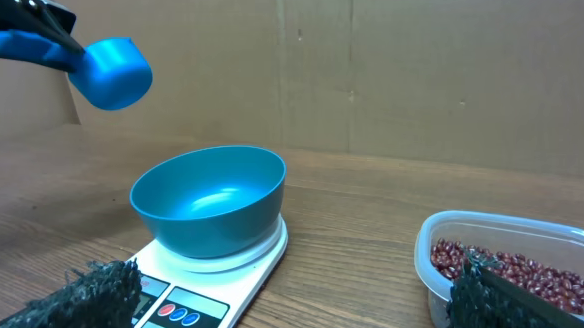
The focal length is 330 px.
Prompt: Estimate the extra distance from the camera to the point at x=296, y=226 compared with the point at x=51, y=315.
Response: 375 mm

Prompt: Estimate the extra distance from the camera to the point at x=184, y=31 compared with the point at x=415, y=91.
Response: 136 mm

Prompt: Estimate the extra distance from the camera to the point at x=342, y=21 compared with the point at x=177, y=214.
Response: 155 mm

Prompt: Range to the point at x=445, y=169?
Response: 559 mm

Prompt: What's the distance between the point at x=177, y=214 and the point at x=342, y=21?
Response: 414 mm

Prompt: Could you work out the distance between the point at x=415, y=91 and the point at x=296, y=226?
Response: 317 mm

